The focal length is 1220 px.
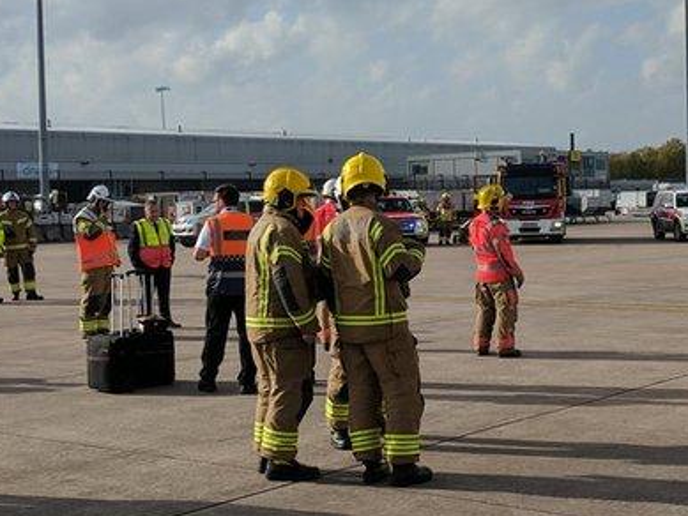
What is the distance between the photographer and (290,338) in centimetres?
753

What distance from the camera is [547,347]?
13.4m

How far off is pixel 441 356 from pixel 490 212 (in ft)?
5.44

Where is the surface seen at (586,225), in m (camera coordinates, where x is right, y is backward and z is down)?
(11.48, -56.92, -1.54)

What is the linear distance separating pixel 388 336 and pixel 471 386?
12.7 feet

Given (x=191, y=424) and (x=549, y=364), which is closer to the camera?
(x=191, y=424)

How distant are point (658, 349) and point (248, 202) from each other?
551 cm

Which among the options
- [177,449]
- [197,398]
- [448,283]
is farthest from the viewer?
[448,283]

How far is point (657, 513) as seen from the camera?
21.2 feet

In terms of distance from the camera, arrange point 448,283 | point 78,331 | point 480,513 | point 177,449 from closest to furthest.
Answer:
point 480,513
point 177,449
point 78,331
point 448,283

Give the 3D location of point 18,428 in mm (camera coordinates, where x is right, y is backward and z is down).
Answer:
(-2461, -9643, 1291)

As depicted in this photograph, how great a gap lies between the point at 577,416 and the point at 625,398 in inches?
32.6

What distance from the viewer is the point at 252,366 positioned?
11.1 meters

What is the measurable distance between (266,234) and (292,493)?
1.57m

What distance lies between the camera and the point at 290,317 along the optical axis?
7416 millimetres

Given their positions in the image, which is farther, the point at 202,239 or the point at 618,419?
the point at 202,239

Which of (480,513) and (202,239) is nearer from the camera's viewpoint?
(480,513)

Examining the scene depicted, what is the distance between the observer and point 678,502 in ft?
21.9

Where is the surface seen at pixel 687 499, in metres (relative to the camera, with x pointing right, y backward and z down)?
(1.91, -6.73, 1.35)

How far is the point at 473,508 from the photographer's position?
6.76 meters

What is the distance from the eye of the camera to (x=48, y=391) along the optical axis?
11.5 meters

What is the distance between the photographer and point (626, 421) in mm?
8969

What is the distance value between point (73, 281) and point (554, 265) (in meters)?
10.4
